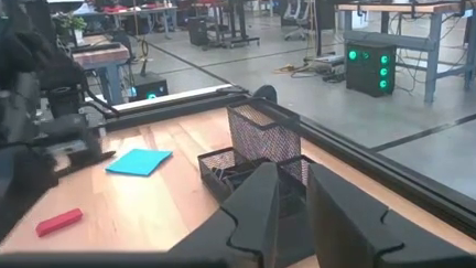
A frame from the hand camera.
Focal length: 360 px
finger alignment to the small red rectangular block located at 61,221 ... 248 mm to the left, 201 mm down
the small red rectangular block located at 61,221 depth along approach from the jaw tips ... 261 mm
